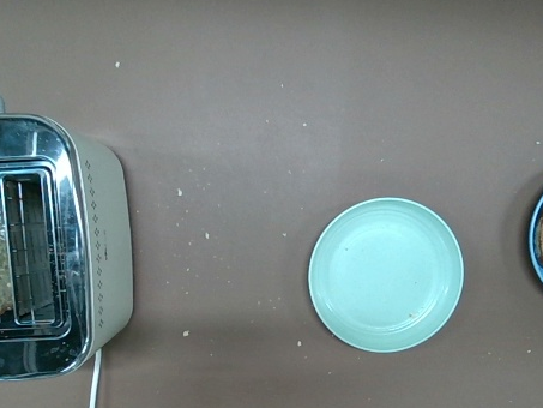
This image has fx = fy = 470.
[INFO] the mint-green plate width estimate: 198 millimeters.
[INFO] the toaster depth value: 417 millimeters.
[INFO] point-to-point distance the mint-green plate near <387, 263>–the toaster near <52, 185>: 407 millimeters.
